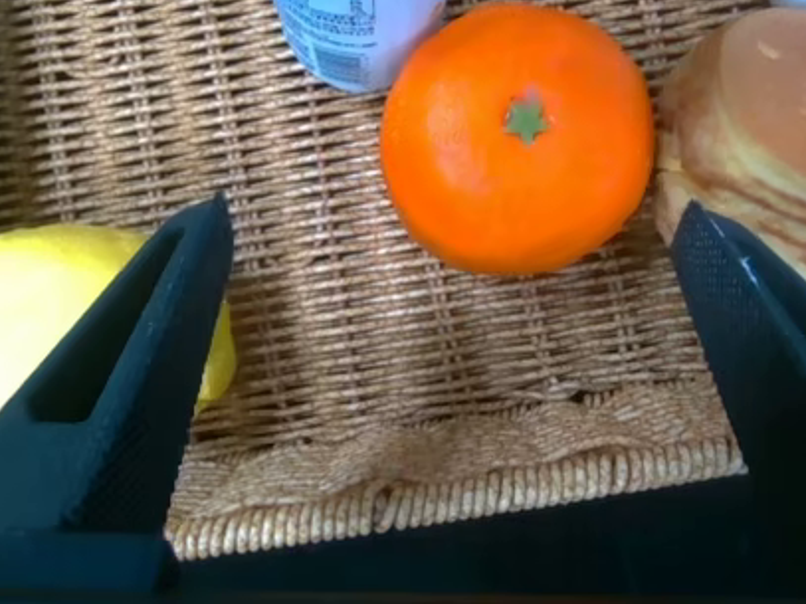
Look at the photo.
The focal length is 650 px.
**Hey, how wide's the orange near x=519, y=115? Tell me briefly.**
Side to side, the width of the orange near x=519, y=115 is about 2.9 in.

